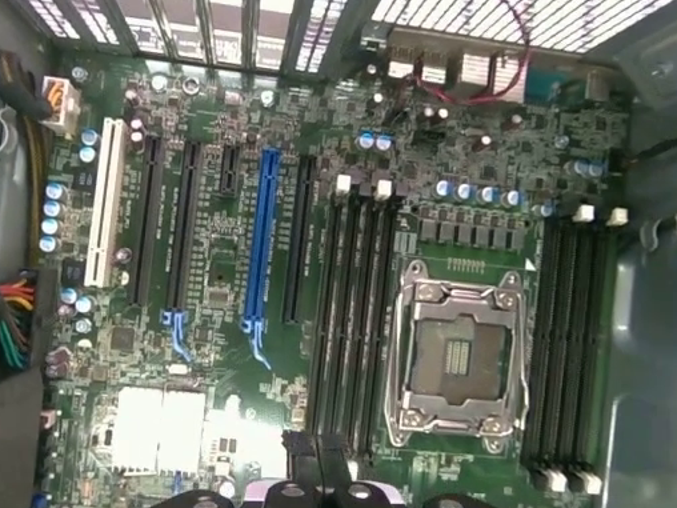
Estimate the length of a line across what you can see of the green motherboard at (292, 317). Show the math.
Actual size ~ 25.5 cm
Opposite edges: (64, 301), (530, 334)
Apparent size = sqrt((530 - 64)**2 + (334 - 301)**2) = 467 px
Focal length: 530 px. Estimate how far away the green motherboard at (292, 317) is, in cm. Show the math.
Distance from the camera = focal length * actual size / apparent size = 530 * 25.5 / 467 = 28.9 cm
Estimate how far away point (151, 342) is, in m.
0.28
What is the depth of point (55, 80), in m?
0.25
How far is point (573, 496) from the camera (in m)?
0.30
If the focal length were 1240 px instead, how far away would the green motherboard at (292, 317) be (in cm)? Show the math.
Distance from the camera = focal length * actual size / apparent size = 1240 * 25.5 / 467 = 67.7 cm
